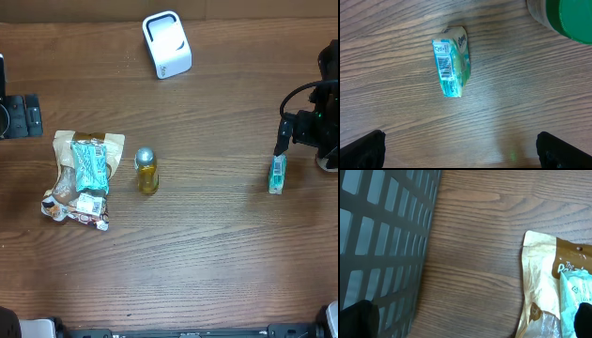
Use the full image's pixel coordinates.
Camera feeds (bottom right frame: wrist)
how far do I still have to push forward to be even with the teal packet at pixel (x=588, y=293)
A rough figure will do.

Roughly 121 mm.

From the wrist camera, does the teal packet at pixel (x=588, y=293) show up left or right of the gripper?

Right.

